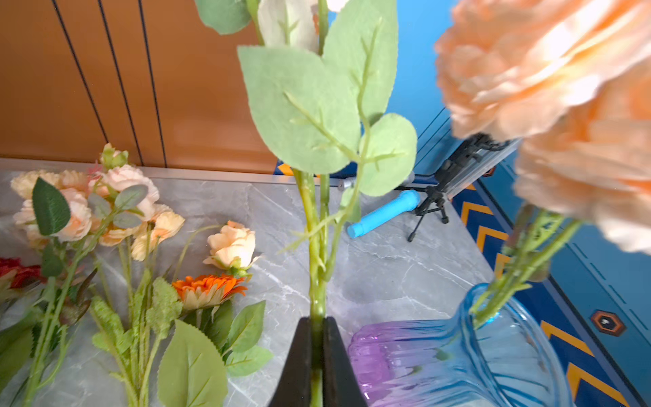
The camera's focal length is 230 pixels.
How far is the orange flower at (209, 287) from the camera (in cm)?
28.0
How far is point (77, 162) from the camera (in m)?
0.368
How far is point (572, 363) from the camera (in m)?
0.509
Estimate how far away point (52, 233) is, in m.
0.227
